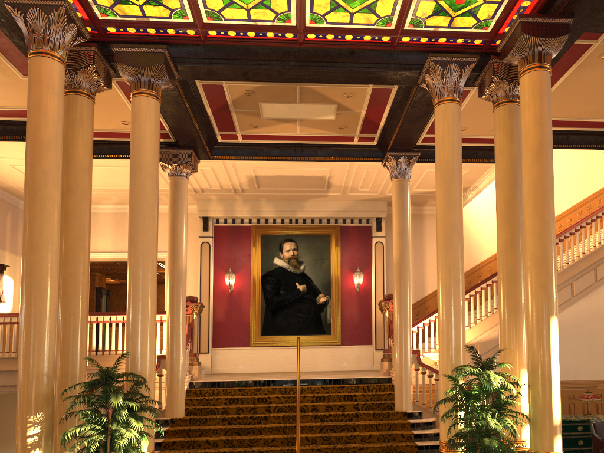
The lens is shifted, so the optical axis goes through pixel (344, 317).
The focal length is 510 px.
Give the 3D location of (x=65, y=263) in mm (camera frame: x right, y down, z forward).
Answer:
(-3361, -653, 6213)

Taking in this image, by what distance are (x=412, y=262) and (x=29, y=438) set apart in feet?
37.8

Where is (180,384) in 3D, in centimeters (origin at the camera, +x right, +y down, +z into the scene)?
(-294, 123, 938)

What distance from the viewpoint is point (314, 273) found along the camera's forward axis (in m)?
14.6

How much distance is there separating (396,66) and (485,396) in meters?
4.57

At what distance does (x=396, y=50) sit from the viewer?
6926mm

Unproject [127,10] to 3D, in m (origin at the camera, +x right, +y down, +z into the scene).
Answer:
(-2.61, -3.65, 6.10)

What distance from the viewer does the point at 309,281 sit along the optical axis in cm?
1458

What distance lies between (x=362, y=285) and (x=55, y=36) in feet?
33.1

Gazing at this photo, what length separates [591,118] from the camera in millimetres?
9265

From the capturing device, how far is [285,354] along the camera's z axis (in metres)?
14.4

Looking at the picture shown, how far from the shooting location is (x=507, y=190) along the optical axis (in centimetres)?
676

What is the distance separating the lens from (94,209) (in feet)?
47.4

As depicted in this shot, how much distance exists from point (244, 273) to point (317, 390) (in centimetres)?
544

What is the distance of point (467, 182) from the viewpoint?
13.1m

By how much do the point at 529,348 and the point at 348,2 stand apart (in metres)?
4.59

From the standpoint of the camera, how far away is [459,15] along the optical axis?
629cm

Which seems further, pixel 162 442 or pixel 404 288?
pixel 404 288

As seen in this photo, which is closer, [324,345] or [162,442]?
[162,442]

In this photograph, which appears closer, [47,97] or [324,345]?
[47,97]

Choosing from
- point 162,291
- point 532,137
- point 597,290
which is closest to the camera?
point 532,137

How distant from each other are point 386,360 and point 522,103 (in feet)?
19.7

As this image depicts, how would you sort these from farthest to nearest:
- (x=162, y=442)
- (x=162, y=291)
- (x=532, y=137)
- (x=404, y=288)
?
(x=162, y=291)
(x=404, y=288)
(x=162, y=442)
(x=532, y=137)
